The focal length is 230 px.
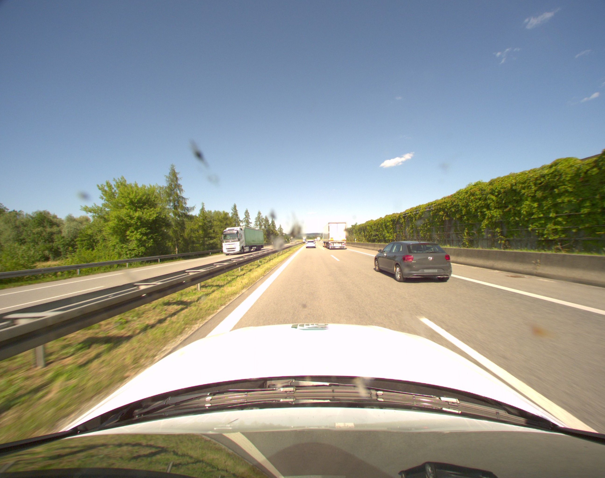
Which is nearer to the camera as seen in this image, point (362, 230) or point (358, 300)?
point (358, 300)

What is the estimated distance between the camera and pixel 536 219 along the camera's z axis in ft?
34.1

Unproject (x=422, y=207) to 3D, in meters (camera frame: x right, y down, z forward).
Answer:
(10.55, -2.69, 20.70)

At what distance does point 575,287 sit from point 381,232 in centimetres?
2600

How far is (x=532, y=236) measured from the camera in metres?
10.8

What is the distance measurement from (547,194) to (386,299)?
32.4ft

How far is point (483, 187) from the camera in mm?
13178

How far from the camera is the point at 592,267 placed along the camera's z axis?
6.96 metres

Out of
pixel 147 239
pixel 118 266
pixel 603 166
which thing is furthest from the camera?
pixel 147 239

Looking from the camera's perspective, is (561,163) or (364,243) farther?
(364,243)

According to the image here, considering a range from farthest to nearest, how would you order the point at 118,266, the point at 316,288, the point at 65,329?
the point at 118,266, the point at 316,288, the point at 65,329

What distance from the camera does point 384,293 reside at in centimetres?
630

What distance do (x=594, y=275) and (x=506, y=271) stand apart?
9.76 feet

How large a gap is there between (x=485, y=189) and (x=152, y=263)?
2729 cm

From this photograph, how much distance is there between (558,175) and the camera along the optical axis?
9207 millimetres

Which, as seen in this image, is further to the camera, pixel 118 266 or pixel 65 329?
pixel 118 266

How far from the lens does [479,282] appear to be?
7.48 meters

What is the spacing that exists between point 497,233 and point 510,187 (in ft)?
8.53

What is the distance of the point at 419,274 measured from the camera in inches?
261

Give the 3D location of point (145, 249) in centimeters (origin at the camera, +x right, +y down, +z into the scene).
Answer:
(-1700, 126, 2388)

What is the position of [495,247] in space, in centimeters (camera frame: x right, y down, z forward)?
(1064, 54, 1277)

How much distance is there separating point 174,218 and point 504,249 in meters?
34.2

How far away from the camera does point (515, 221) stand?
11407 millimetres
